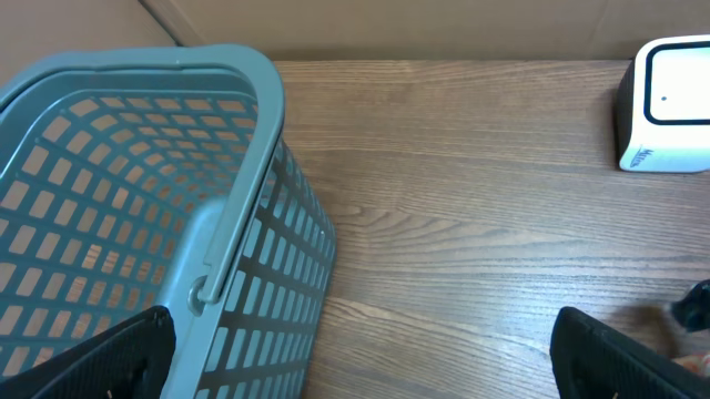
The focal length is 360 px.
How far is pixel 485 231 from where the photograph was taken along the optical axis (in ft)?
1.432

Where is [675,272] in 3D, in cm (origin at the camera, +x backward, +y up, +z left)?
(-36.8, -7.4, -32.9)

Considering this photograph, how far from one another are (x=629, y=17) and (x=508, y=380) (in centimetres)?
44.1

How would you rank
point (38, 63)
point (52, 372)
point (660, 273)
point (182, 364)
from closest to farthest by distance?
1. point (52, 372)
2. point (182, 364)
3. point (38, 63)
4. point (660, 273)

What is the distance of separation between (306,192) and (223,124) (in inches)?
3.88

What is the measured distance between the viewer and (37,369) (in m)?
0.063

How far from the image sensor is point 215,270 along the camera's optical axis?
191 mm

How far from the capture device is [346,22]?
554mm

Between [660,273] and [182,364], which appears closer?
[182,364]

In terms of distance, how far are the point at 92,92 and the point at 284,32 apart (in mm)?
353

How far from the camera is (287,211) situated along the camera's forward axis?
0.293 metres

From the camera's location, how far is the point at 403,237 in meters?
0.461

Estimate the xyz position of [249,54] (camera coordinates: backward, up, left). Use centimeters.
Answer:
(-25.0, 10.1, 7.4)

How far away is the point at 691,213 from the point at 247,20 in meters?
0.673

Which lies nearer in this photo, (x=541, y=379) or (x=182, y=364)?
(x=182, y=364)

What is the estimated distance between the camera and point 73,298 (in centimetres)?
38.5

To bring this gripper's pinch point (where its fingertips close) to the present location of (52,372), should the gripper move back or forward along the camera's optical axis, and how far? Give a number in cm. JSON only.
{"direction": "back", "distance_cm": 3.4}

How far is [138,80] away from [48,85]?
0.339 ft

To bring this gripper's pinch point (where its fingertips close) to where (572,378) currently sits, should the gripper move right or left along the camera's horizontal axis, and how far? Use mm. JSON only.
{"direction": "right", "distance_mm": 50}

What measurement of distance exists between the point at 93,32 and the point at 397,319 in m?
0.688

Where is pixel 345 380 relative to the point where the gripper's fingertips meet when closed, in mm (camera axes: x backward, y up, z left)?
(-320, -175, 11)

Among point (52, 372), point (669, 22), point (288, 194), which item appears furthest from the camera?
point (669, 22)

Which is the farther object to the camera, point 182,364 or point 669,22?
point 669,22

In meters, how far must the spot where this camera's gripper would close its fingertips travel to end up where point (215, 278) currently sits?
0.119

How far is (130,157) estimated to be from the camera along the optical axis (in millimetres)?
416

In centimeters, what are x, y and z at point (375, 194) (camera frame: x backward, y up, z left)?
(-49.4, 0.8, -2.7)

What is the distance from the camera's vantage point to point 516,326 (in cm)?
38.8
